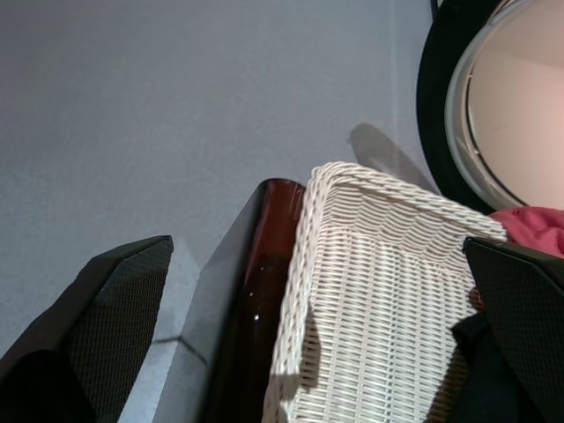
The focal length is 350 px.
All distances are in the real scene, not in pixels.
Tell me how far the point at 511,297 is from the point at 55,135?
814mm

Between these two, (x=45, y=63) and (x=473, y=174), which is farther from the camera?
(x=45, y=63)

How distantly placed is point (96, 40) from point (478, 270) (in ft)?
3.234

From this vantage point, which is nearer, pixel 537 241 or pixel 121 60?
pixel 537 241

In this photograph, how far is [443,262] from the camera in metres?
0.324

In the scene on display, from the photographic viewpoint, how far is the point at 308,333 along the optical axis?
260 millimetres

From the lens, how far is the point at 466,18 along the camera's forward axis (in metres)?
0.421

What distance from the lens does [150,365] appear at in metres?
0.554

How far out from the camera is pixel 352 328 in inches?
10.85

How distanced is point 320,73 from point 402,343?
0.798 m

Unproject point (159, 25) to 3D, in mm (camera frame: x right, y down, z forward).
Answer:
(-317, -487, 887)

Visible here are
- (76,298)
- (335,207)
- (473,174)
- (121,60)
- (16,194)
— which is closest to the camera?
(76,298)

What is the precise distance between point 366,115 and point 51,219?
73.8 centimetres

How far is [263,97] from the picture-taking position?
0.844 meters

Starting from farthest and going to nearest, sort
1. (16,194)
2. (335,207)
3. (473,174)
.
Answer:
(16,194)
(473,174)
(335,207)

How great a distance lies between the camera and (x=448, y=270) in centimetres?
32.8

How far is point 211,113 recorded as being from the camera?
31.07 inches

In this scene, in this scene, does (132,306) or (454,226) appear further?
(454,226)

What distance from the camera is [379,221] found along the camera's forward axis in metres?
0.301

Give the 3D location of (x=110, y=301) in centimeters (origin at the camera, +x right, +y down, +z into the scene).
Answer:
(-3.7, 1.9, 7.4)

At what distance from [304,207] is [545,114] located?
0.933ft

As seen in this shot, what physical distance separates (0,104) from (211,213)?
1.625ft

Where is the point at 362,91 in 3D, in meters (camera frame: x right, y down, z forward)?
(0.219, -0.327, 0.922)
